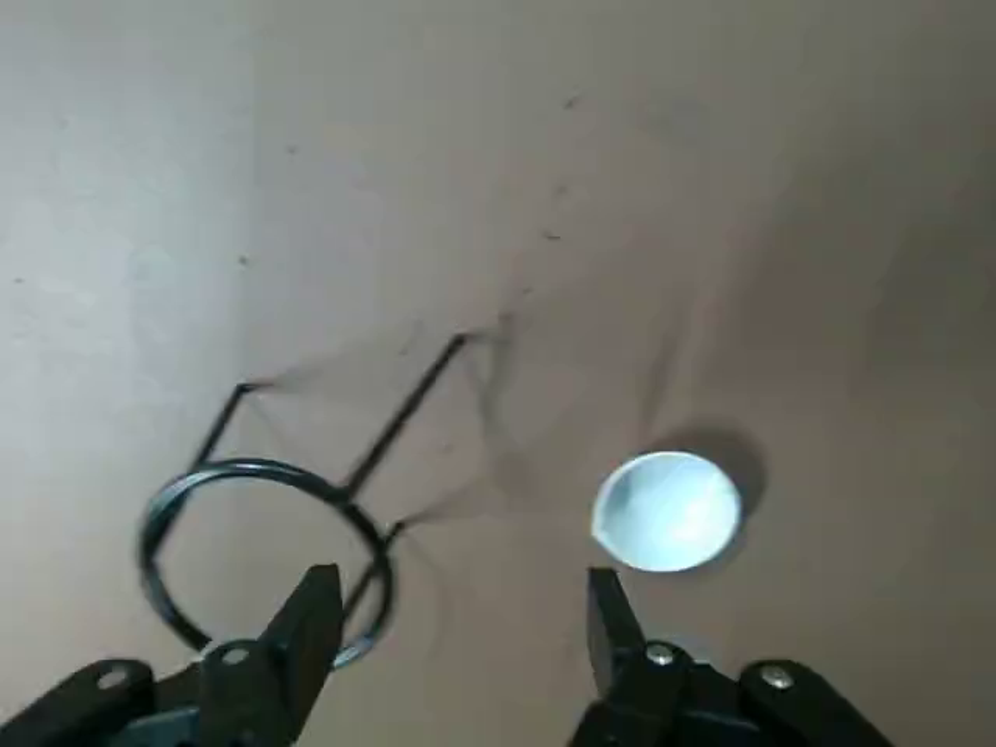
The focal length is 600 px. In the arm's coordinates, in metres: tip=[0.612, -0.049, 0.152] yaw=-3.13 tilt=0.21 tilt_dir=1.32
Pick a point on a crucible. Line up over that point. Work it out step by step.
Crucible: pixel (668, 511)
Spot straight below the gripper: (500, 393)
Gap right in the picture ~ 0.084 m
Gap up in the picture ~ -0.059 m
Picture right, in the arm's axes = (cos(yaw), sin(yaw)) = (cos(-3.13), sin(-3.13)) = (-1.000, -0.012)
Picture up, in the arm's axes = (-sin(yaw), cos(yaw)) = (0.012, -1.000)
Move = gap right * picture right + gap up * picture up = 0.084 * (-1.000, -0.012) + (-0.059) * (0.012, -1.000) = (-0.085, 0.058) m
Target = tip + move = (0.612, -0.049) + (-0.085, 0.058) = (0.527, 0.009) m
Length of the move = sqrt((-0.085)**2 + 0.058**2) = 0.103 m
Lined up to begin with (within 0.02 m)? 0.103 >= 0.02, so no
